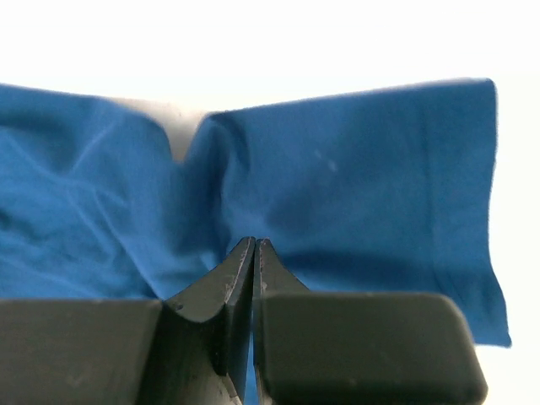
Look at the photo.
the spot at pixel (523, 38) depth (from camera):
11.6 centimeters
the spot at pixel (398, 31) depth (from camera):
12.4 centimeters
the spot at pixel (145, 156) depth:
16.0 centimeters
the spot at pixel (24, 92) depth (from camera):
17.2 centimeters
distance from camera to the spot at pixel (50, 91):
16.9 centimeters
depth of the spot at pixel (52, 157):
17.7 centimeters
